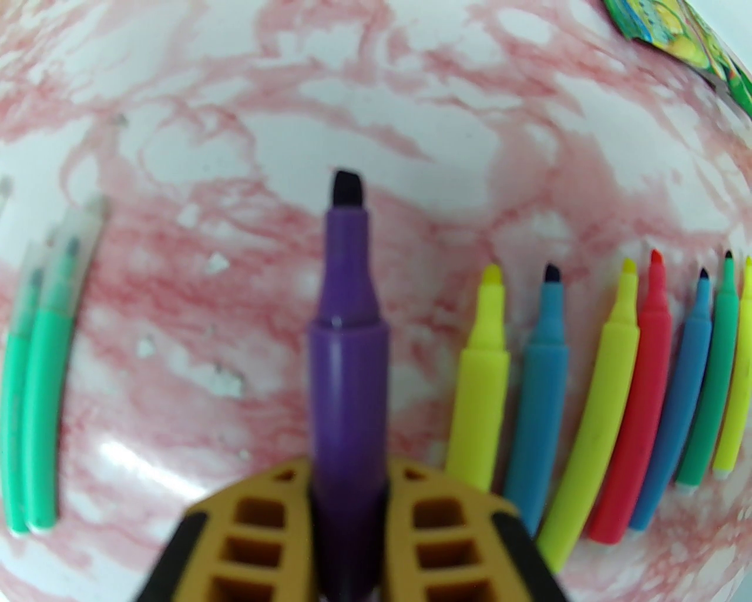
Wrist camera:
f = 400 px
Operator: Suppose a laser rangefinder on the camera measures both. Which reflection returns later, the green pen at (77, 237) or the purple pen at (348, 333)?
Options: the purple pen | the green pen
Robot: the green pen
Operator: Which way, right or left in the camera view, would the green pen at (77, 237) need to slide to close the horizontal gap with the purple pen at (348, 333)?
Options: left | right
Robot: right
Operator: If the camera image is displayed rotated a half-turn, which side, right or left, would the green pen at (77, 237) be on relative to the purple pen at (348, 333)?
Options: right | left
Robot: right
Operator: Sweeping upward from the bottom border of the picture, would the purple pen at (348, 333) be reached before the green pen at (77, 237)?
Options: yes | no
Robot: yes
